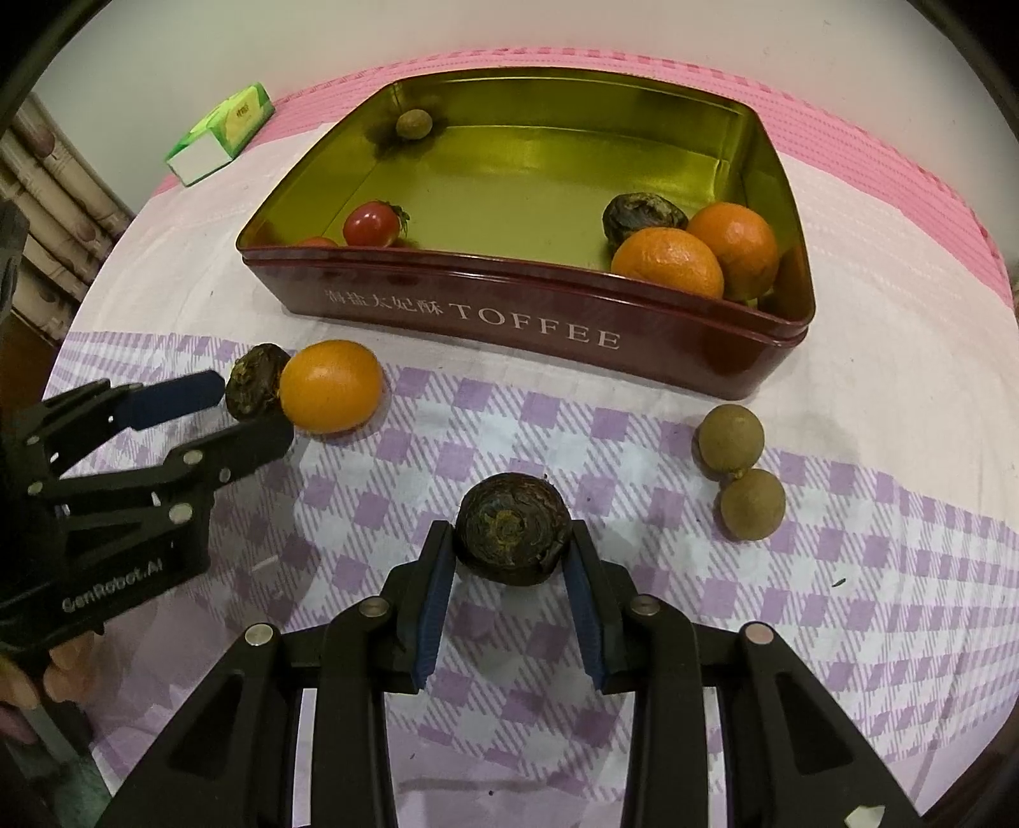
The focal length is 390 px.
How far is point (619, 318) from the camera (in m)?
0.113
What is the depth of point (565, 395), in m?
0.144
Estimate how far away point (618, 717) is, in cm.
10.4
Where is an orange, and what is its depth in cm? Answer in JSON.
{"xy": [330, 386], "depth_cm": 12.7}
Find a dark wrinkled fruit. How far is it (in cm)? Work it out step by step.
Position in the image: (514, 518)
Edge pixels: (459, 512), (566, 544)
Apparent span = √((566 − 459)² + (544 − 512)²) = 112 px
Actual span ≈ 3.3 cm
Depth = focal length × actual span ÷ apparent span = 390 × 3.3 ÷ 112 = 11.5 cm
